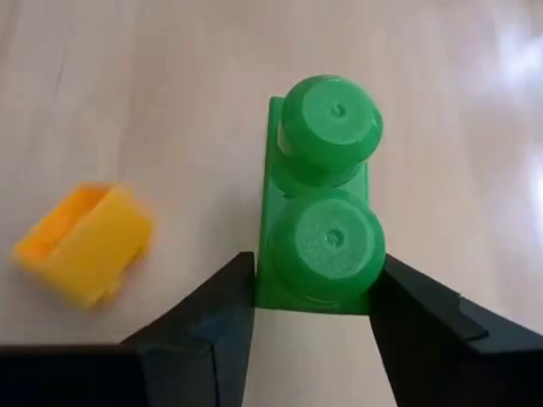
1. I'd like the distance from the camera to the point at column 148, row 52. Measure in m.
Around 0.170 m.
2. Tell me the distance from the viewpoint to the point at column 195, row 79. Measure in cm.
Around 17.3 cm.
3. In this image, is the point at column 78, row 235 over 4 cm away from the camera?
Yes.
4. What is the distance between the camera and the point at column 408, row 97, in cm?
Around 21.6 cm.
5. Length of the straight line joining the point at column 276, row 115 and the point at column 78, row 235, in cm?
Around 6.6 cm.
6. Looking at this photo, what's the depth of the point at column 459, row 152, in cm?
Around 21.4 cm.
